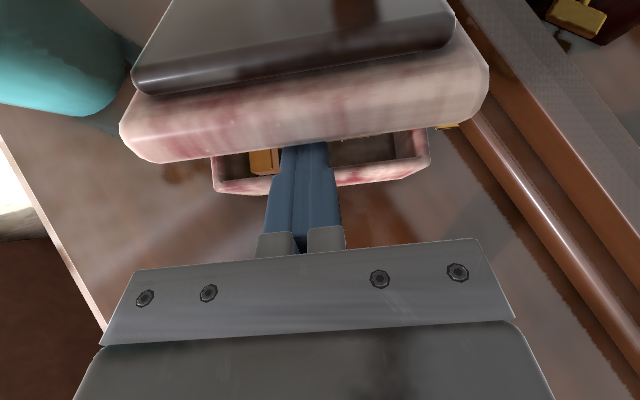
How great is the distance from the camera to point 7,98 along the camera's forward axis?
0.200m

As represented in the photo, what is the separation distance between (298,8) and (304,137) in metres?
0.050

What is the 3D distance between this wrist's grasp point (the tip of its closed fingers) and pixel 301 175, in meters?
0.031

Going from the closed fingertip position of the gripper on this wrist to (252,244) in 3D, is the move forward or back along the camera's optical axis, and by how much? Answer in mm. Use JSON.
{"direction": "forward", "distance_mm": 113}

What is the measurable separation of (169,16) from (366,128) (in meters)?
0.102

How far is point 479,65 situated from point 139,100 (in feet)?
0.422

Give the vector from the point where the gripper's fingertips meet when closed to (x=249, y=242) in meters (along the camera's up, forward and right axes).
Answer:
(-0.056, 0.113, -0.062)

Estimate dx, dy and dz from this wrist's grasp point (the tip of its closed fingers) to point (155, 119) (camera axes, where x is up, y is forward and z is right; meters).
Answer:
(0.015, -0.032, -0.058)

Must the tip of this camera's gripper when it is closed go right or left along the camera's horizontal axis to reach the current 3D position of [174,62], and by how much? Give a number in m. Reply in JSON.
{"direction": "left", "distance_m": 0.048}

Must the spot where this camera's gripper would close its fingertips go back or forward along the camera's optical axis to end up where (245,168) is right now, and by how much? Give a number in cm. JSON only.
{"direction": "forward", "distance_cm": 8.2}

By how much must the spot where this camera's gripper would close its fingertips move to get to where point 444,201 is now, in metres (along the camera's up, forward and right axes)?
(-0.017, 0.096, 0.113)

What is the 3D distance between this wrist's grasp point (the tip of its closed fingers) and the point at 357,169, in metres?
0.040

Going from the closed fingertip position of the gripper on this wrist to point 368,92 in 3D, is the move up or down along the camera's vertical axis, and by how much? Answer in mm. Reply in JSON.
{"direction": "up", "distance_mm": 22}

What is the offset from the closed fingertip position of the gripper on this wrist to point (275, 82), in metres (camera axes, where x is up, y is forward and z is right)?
(0.029, -0.033, -0.013)

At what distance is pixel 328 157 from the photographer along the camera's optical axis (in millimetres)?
109

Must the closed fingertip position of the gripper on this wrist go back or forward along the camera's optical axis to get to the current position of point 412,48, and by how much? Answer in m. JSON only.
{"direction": "back", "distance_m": 0.041}

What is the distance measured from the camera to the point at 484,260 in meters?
0.060

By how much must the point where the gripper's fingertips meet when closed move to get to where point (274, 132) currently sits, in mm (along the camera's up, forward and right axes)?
(10, -31, -13)

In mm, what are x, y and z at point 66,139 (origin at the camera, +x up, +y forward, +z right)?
(62, 266, -261)

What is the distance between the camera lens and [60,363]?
2.895 feet
